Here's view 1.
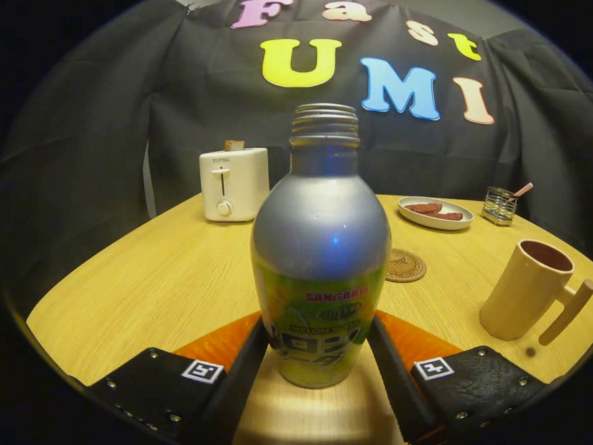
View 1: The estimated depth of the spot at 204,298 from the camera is 22 cm.
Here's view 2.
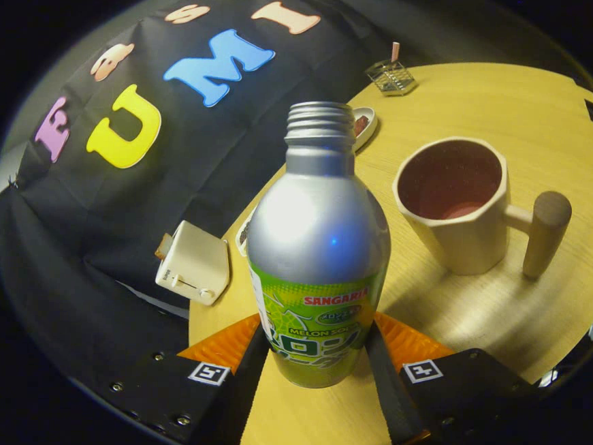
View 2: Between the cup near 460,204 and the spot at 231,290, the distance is 45 cm.
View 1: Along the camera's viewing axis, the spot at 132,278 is 25 cm out.
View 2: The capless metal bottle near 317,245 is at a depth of 8 cm.
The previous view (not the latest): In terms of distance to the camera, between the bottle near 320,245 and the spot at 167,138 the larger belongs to the spot at 167,138.
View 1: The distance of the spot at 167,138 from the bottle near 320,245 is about 93 cm.
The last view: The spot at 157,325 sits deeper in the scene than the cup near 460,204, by 54 cm.
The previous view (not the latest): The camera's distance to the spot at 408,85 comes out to 63 cm.
